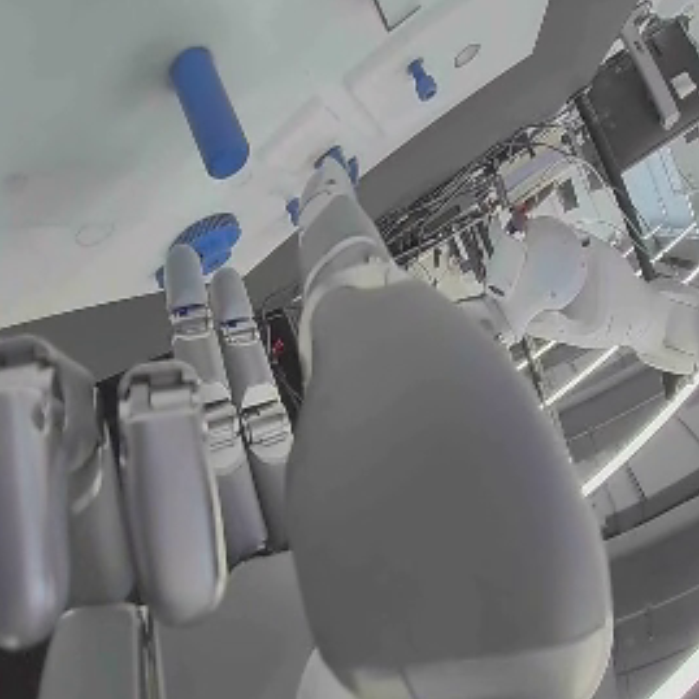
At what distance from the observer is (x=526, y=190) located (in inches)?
35.44

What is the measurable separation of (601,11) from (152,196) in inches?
17.14

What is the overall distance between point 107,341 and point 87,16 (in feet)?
1.07

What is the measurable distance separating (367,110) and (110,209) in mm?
173

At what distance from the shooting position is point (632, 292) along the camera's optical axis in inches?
14.94

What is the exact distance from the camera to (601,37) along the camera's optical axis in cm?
30.5

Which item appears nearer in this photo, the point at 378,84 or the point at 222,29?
the point at 222,29

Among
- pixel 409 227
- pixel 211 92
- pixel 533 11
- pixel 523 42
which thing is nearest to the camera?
pixel 211 92

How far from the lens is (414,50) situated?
180 millimetres

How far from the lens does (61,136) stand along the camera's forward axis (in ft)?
0.33

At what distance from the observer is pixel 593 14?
0.24 m

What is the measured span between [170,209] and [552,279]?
1.141 feet

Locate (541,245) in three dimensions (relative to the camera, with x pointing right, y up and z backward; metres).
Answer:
(0.199, 0.085, -0.327)

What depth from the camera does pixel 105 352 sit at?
1.135ft

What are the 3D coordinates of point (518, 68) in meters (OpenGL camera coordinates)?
(0.179, 0.233, -0.298)

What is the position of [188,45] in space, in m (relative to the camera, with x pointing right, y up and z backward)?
(-0.061, 0.093, -0.106)

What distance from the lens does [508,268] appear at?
1.102ft

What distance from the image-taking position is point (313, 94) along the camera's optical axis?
0.18m

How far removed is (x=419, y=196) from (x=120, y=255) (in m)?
0.56

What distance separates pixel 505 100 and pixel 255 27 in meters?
0.38

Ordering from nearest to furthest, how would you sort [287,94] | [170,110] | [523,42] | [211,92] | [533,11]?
[211,92] < [170,110] < [287,94] < [533,11] < [523,42]

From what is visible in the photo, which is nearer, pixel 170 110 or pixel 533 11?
pixel 170 110

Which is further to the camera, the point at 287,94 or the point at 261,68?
the point at 287,94
